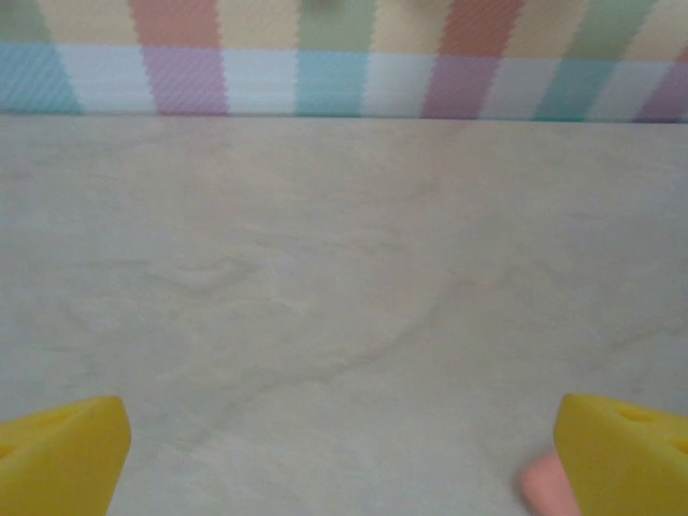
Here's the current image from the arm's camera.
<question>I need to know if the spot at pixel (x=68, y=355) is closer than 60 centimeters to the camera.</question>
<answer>Yep.</answer>
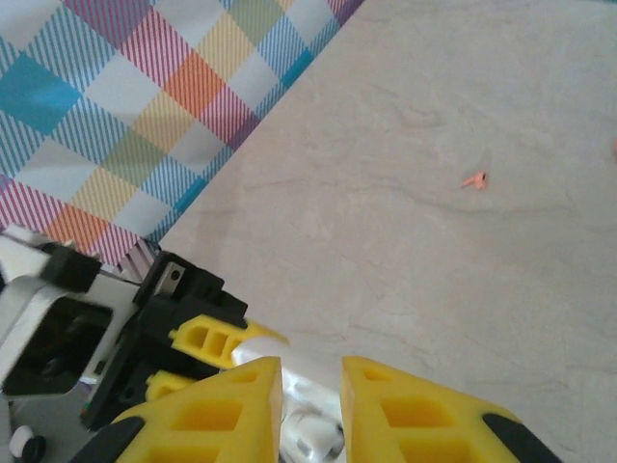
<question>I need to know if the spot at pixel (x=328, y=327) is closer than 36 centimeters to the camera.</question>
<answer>Nope.</answer>
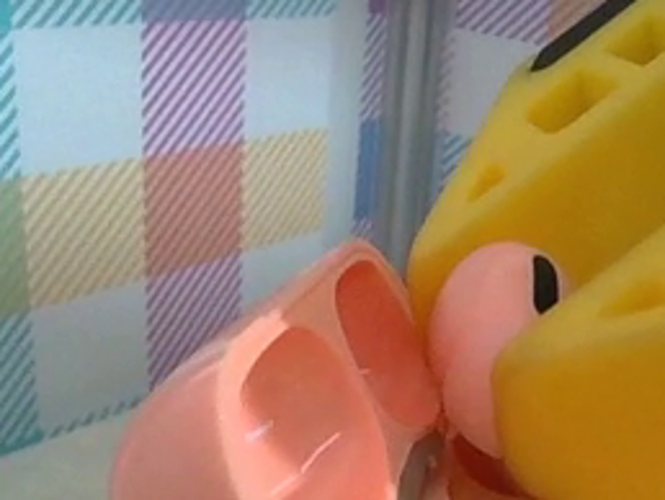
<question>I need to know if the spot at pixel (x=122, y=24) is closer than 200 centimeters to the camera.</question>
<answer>Yep.</answer>
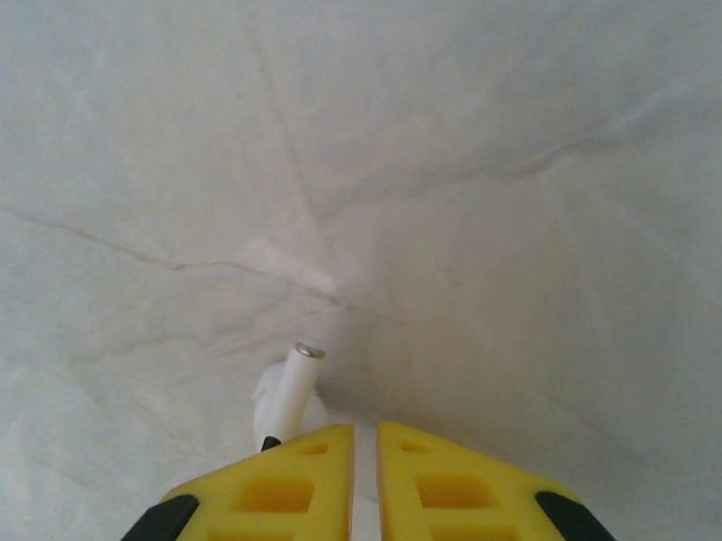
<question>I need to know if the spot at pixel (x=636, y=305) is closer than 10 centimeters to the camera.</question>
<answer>Yep.</answer>
